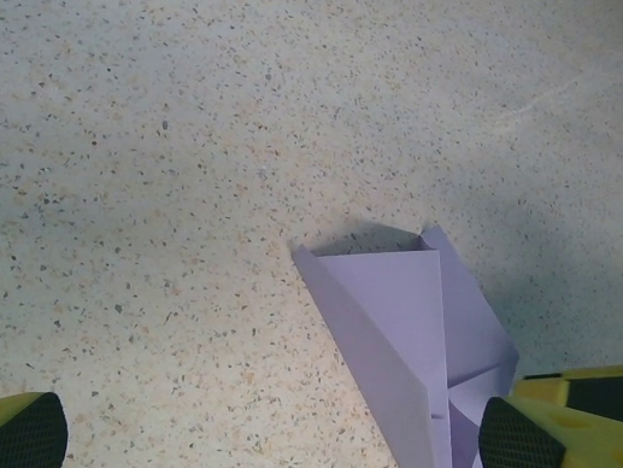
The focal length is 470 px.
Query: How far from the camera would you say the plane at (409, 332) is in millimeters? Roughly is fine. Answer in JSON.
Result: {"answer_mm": 286}
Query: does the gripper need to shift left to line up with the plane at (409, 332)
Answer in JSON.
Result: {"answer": false}
